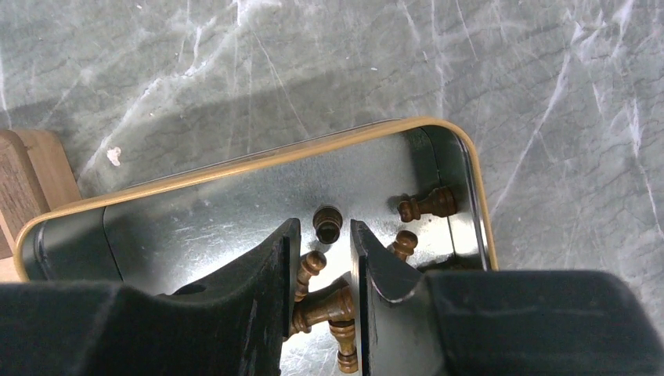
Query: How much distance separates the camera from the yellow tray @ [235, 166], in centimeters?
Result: 13.6 cm
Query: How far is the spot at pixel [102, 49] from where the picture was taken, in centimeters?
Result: 16.9 cm
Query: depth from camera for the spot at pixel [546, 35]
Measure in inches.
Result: 7.0 in
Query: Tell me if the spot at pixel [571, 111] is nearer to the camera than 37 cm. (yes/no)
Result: yes
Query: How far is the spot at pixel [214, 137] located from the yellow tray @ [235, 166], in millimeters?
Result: 52 mm
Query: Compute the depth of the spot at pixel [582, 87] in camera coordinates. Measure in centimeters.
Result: 18.3 cm
